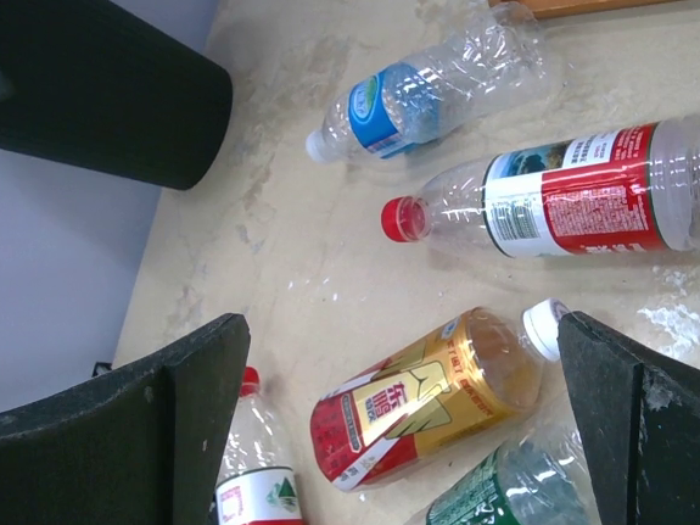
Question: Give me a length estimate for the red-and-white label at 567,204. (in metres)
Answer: 0.085 m end to end.

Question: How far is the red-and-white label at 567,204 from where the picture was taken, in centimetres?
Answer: Approximately 25.9 cm.

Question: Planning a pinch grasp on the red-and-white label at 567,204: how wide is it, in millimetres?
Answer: 57 mm wide.

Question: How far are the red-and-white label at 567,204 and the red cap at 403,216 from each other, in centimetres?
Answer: Just about 13.1 cm.

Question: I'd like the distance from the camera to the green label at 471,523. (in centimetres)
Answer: I'd say 25.5 cm.

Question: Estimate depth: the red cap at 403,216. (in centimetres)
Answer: 36.1 cm.

